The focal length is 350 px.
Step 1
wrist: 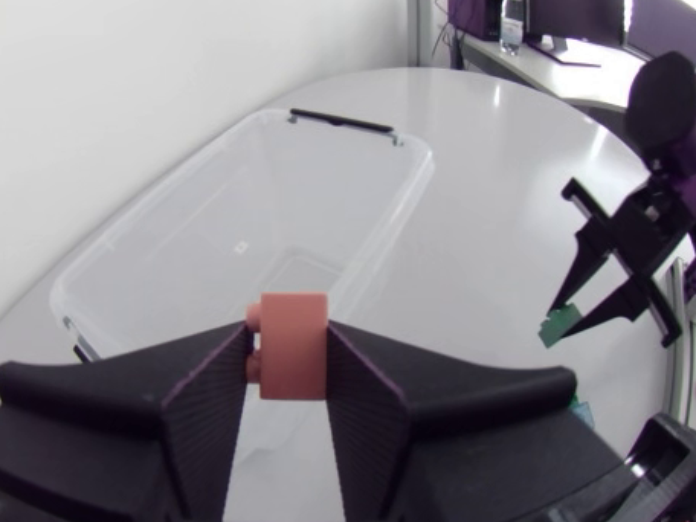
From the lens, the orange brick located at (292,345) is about 8.8 cm away.
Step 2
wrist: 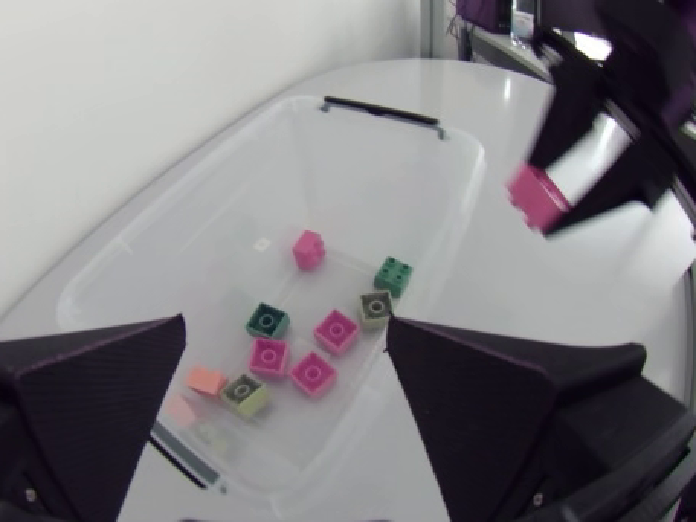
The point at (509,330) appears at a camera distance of 33.9 cm.
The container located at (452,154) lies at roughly 26.7 cm from the camera.
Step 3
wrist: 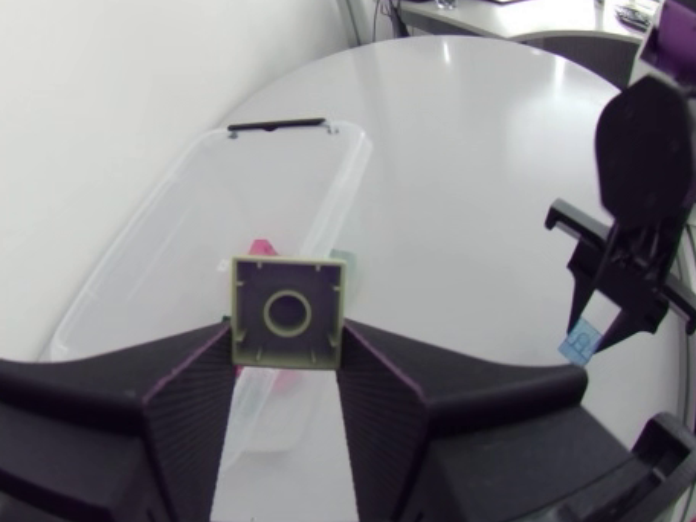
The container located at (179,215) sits 31.0 cm from the camera.
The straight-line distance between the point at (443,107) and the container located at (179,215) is 49.4 cm.
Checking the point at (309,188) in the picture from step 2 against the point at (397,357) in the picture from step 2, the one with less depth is the point at (397,357) in the picture from step 2.
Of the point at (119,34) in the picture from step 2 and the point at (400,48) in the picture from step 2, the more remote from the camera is the point at (400,48) in the picture from step 2.
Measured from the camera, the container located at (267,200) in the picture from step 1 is 37.5 cm away.
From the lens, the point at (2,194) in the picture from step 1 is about 30.4 cm away.
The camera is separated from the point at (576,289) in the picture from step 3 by 23.2 cm.
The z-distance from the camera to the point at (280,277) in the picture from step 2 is 38.6 cm.
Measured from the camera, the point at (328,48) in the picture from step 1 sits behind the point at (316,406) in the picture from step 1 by 53.1 cm.
